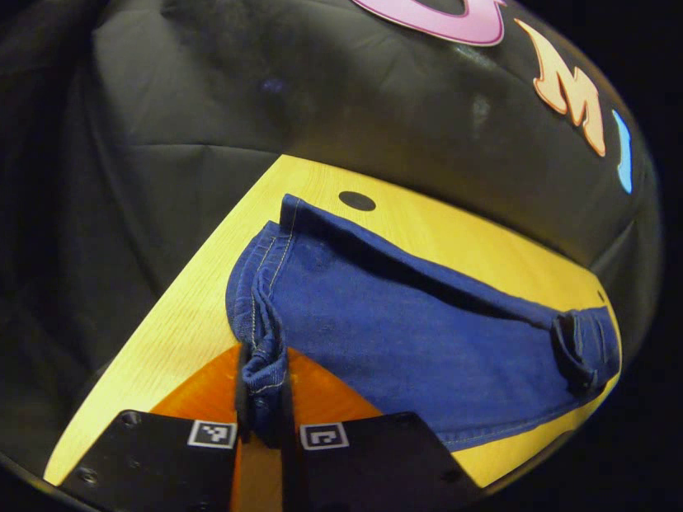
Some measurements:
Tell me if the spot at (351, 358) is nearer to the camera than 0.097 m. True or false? False.
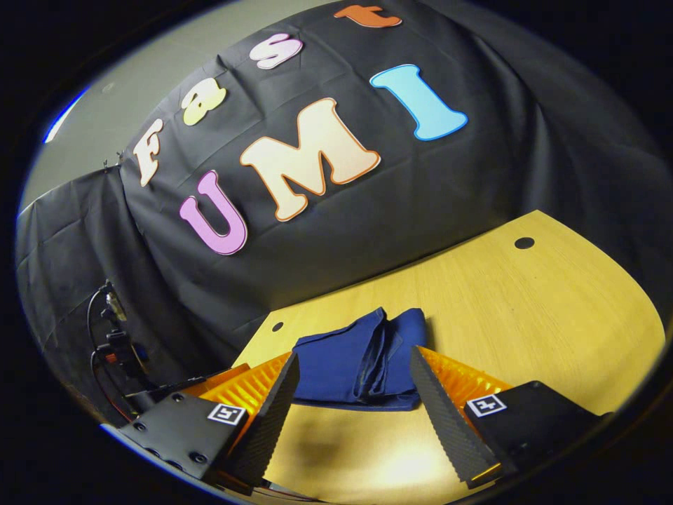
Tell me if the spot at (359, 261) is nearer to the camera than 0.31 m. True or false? False.
